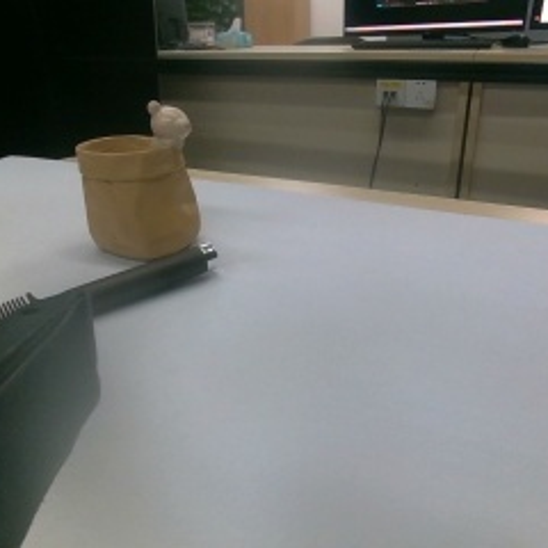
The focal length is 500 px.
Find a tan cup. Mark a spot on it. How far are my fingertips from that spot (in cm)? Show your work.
Where the fingertips would meet: pixel (328, 311), depth ≈ 11.2 cm
Tan cup: pixel (138, 186), depth ≈ 33.7 cm
Ahead = object depth − fingertip depth = 33.7 − 11.2 = 22.5 cm
Right of the fingertips ≈ -11.1 cm
Down from the fingertips ≈ -6.9 cm
Distance = √(ahead² + right² + down²) = √(22.5² + (-11.1)² + (-6.9)²) = 26.0 cm
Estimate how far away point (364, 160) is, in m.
1.58
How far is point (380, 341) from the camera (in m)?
0.27
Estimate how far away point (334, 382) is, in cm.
23.7
